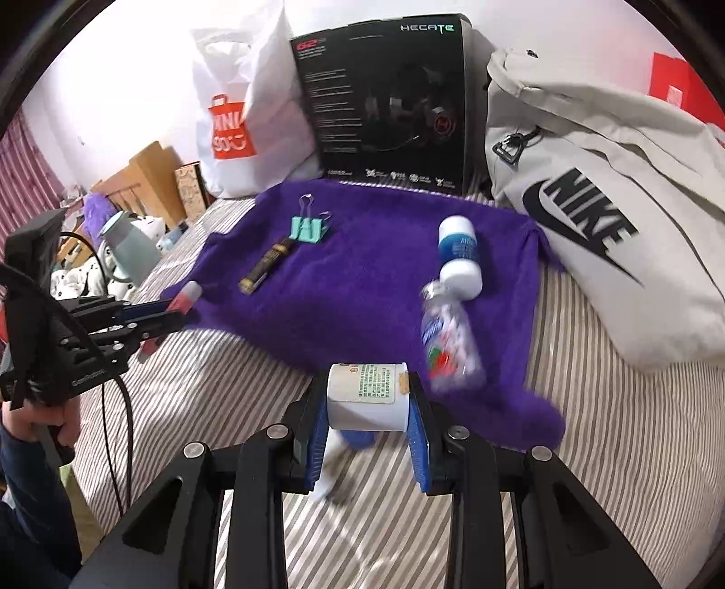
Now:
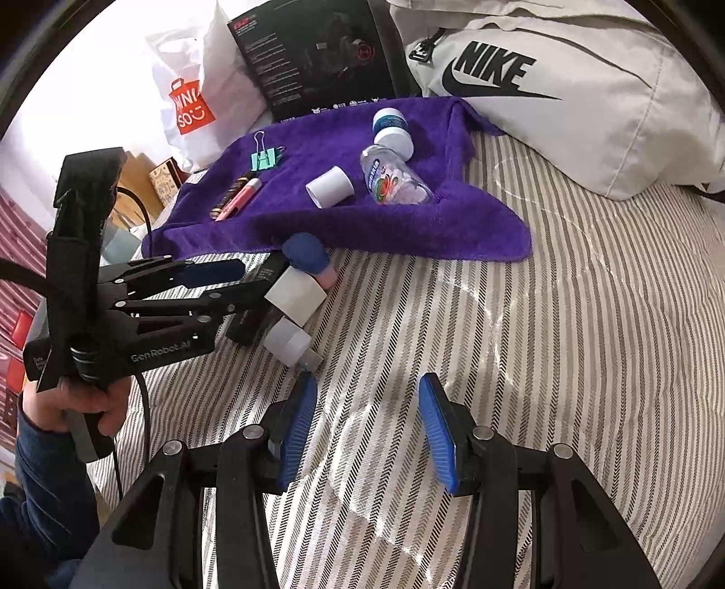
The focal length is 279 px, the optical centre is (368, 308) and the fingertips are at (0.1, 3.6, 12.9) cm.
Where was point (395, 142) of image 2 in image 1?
[462, 283]
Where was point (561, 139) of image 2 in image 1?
[625, 318]
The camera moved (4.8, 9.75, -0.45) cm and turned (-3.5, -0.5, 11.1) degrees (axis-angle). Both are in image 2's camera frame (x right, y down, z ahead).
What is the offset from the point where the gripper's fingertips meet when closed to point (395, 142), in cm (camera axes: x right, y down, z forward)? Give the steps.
In image 1: (462, 283)
Lens distortion: too large to triangulate
Depth ≈ 21.4 cm
Right of the camera ≈ 2.4 cm
Down from the camera ≈ -14.6 cm
From the fingertips = (right, down, depth) - fingertips = (2.4, -14.6, 21.4) - (0.1, 3.6, 12.9) = (2.3, -18.2, 8.5) cm
Would closing now pinch that exact spot? no
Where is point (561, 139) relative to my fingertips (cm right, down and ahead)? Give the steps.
In image 1: (625, 318)
Lens distortion: too large to triangulate
Depth ≈ 15.7 cm
Right of the camera ≈ 15.9 cm
Down from the camera ≈ -14.0 cm
From the fingertips = (right, down, depth) - fingertips = (15.9, -14.0, 15.7) - (0.1, 3.6, 12.9) = (15.8, -17.6, 2.8) cm
Would closing now pinch that exact spot? no
